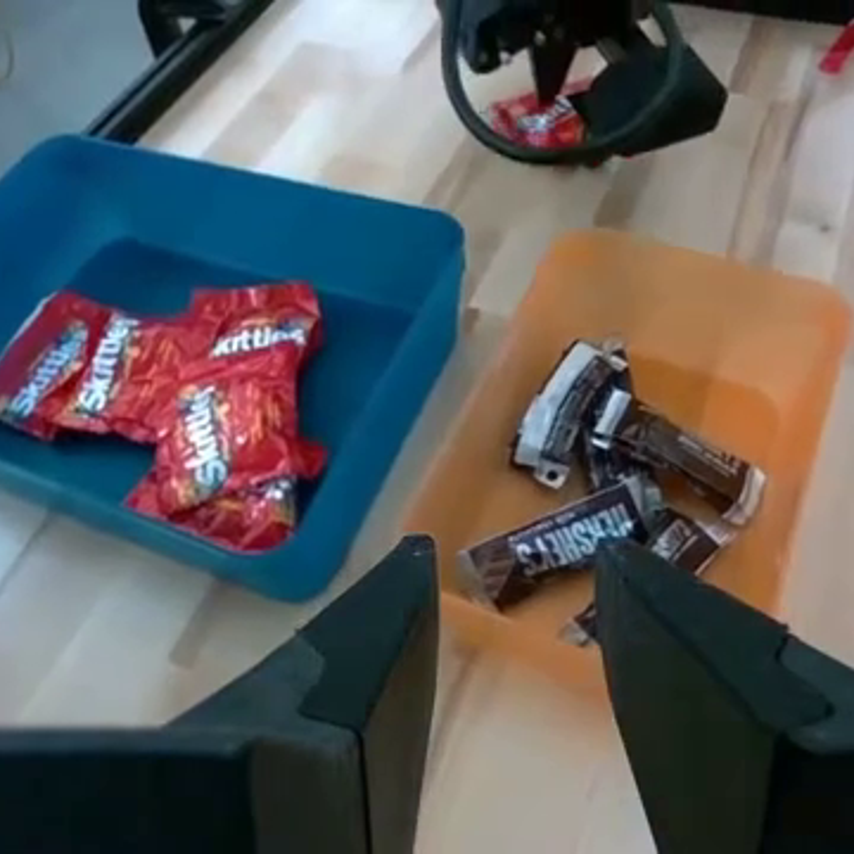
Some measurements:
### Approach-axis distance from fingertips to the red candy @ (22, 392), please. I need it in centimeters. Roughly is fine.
The red candy @ (22, 392) is 27 cm ahead.

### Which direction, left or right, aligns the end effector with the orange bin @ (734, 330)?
From what I can see, right.

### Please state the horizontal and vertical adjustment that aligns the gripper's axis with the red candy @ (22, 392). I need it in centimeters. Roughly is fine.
The in-plane displacement from the gripper axis to the red candy @ (22, 392) amounts to 23 cm left and 6 cm down.

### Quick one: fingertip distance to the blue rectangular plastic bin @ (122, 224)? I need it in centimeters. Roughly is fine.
Something like 43 cm.

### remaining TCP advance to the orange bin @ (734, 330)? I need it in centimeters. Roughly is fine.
25 cm or so.

